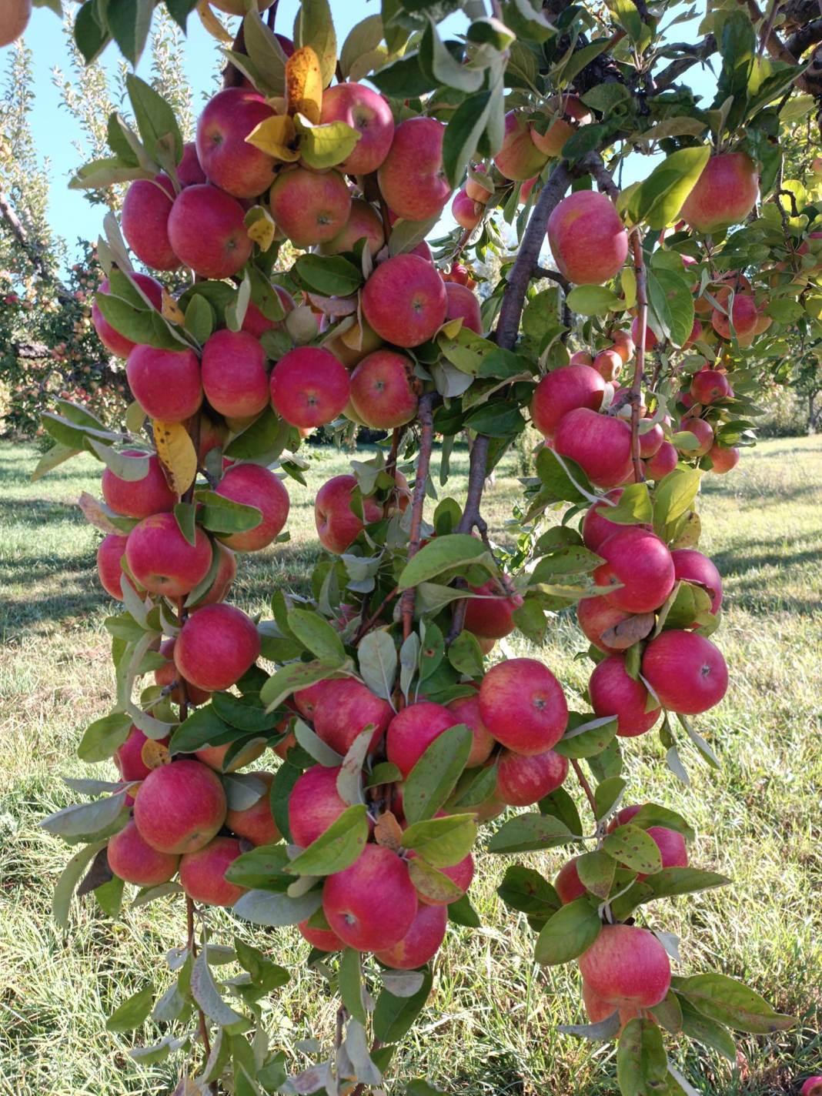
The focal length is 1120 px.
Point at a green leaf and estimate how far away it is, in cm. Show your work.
Position in the image: (436, 773)
Edges: (408, 820), (465, 726)
Size in the image = √((465 − 408)² + (820 − 726)²) = 110 px
Actual size ≈ 7.9 cm
Distance = focal length × actual size ÷ size in the image = 1120 × 7.9 ÷ 110 = 80.4 cm
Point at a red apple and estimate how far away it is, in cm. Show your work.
Position in the image: (522, 706)
Edges: (500, 663), (547, 749)
Size in the image = √((547 − 500)² + (749 − 663)²) = 98 px
Actual size ≈ 7.6 cm
Distance = focal length × actual size ÷ size in the image = 1120 × 7.6 ÷ 98 = 86.9 cm
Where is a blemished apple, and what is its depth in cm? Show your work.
Position in the image: (371, 900)
Edges: (357, 949), (385, 847)
Size in the image = √((385 − 357)² + (949 − 847)²) = 106 px
Actual size ≈ 7.5 cm
Distance = focal length × actual size ÷ size in the image = 1120 × 7.5 ÷ 106 = 79.2 cm
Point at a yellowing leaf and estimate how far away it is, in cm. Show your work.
Position in the image: (304, 83)
Edges: (302, 46), (309, 121)
Size in the image = √((309 − 302)² + (121 − 46)²) = 75 px
Actual size ≈ 6.0 cm
Distance = focal length × actual size ÷ size in the image = 1120 × 6.0 ÷ 75 = 89.6 cm
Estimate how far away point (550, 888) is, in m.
1.020
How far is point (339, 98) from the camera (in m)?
0.933
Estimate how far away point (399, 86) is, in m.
0.769
